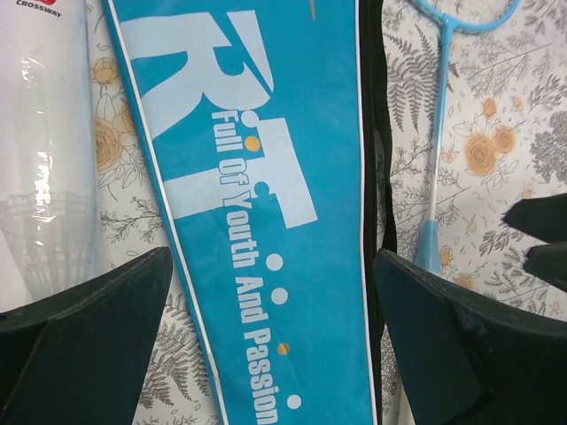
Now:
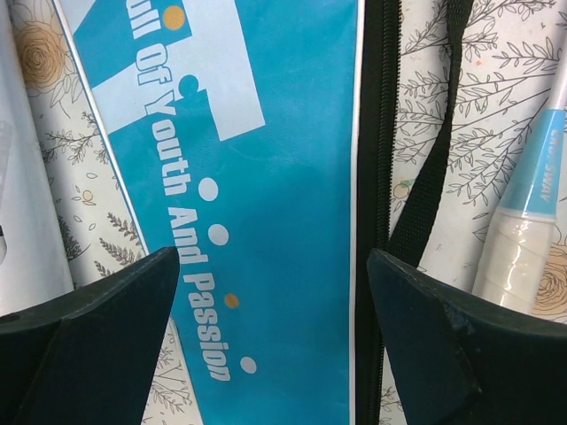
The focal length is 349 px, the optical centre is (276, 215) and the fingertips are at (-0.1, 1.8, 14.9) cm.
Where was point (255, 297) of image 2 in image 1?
[303, 341]
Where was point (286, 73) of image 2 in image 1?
[327, 191]
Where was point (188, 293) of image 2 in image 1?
[246, 348]
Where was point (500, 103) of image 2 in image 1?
[407, 215]
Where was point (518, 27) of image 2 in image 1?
[410, 179]
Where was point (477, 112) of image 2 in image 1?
[398, 219]
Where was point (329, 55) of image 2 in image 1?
[350, 183]
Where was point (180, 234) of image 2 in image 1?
[245, 298]
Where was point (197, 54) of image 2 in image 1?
[268, 169]
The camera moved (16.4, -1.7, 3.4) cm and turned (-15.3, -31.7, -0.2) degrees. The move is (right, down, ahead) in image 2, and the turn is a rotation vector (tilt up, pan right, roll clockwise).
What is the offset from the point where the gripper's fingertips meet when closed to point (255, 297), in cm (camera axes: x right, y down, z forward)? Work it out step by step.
In image 1: (303, 341)
Lens distortion: small
Without the rotation = (303, 341) rotated by (15.3, 31.7, 0.2) degrees = (521, 257)
Parallax in x = 521 - 255 = 266 px
Pixels from centre = 521 - 276 = 245 px
Depth = (focal length · move right - pixels from centre · move ahead) / parallax = (349 · 16.4 - 245 · 3.4) / 266 = (5723.6 - 833) / 266 = 4890.6 / 266 = 18.4 cm
Right of the camera = (x - centre x) · depth / focal length = (255 - 276) · 18.4 / 349 = -1.1 cm
Down from the camera = (y - centre y) · depth / focal length = (297 - 215) · 18.4 / 349 = 4.3 cm
Offset = (right, down, depth) - fingertips = (-1.1, 4.3, 18.4) - (-0.1, 1.8, 14.9) = (-1.0, 2.5, 3.5) cm
Between the fingers? no
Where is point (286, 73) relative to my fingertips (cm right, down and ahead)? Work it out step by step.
In image 1: (327, 191)
Lens distortion: small
Without the rotation = (327, 191) rotated by (15.3, 31.7, 0.2) degrees = (584, 68)
Parallax in x = 584 - 286 = 298 px
Pixels from centre = 584 - 276 = 308 px
Depth = (focal length · move right - pixels from centre · move ahead) / parallax = (349 · 16.4 - 308 · 3.4) / 298 = (5723.6 - 1047.2) / 298 = 4676.4 / 298 = 15.7 cm
Right of the camera = (x - centre x) · depth / focal length = (286 - 276) · 15.7 / 349 = 0.4 cm
Down from the camera = (y - centre y) · depth / focal length = (73 - 215) · 15.7 / 349 = -6.4 cm
Offset = (right, down, depth) - fingertips = (0.4, -6.4, 15.7) - (-0.1, 1.8, 14.9) = (0.5, -8.2, 0.8) cm
Between the fingers? no
